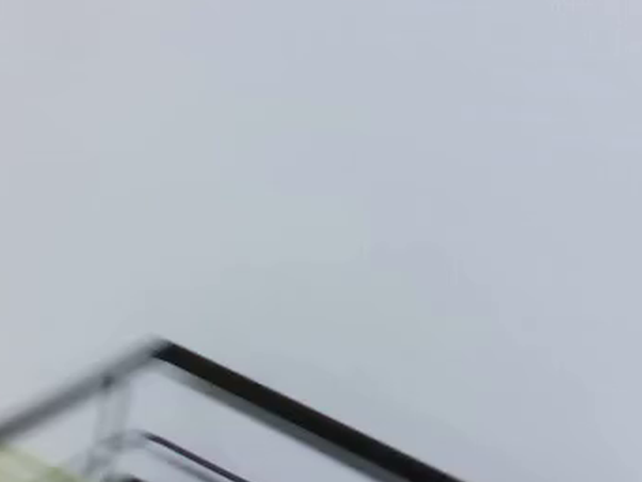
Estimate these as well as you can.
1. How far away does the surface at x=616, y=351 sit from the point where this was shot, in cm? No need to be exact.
Approximately 50 centimetres.
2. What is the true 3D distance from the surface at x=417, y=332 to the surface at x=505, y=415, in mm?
It's about 55 millimetres.
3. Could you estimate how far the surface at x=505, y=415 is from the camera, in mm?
Roughly 526 millimetres from the viewpoint.
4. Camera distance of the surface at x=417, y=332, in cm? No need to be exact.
Estimated at 53 centimetres.
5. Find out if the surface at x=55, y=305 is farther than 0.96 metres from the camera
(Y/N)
N
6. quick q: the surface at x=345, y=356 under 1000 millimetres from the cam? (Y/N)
Y
